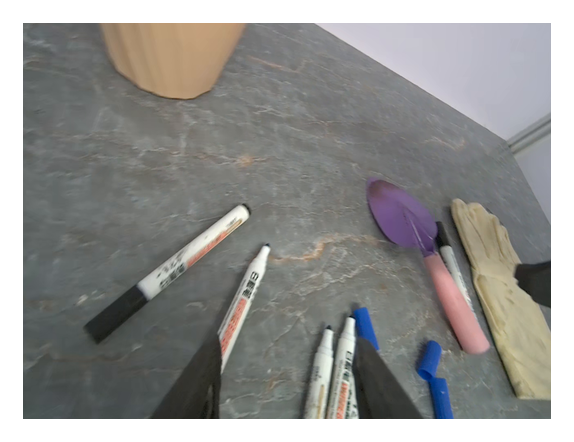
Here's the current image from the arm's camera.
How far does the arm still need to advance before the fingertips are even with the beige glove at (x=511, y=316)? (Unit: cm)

Approx. 19.0 cm.

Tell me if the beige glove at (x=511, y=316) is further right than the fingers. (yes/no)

Yes.

